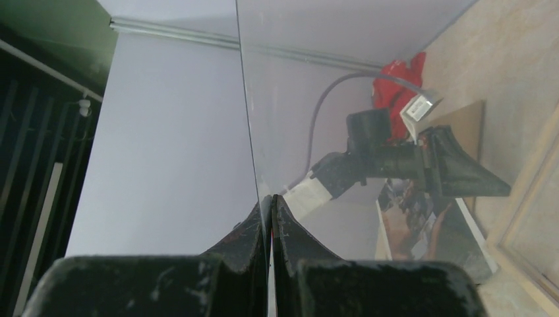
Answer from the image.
How much further away from here is the spot at pixel x=45, y=146 than the spot at pixel x=513, y=16 in feet? Leave out the unit. 5.3
Checking: how far is the spot at pixel x=167, y=155 from the spot at pixel x=513, y=16 in feet? Leave out the unit. 2.9
I need to know if the spot at pixel x=81, y=127 is closer than 20 feet to the camera. (yes/no) yes
Compare the spot at pixel x=89, y=139 with the spot at pixel x=167, y=155: which one is closer to the camera? spot at pixel x=167, y=155
Let me know the depth of the spot at pixel x=35, y=239. Measure in feet. Leave out the unit. 7.0
What is the distance between the spot at pixel x=45, y=146 and the spot at pixel x=35, y=239, measured point to point in feet? Leave out the unit. 2.3
What depth would a depth sensor at the camera report for the spot at pixel x=101, y=185 in feet? Leave out the unit. 2.9
Let me check the distance from the spot at pixel x=101, y=185 to the spot at pixel x=89, y=139. Measure in feet. Leave out the unit. 5.8
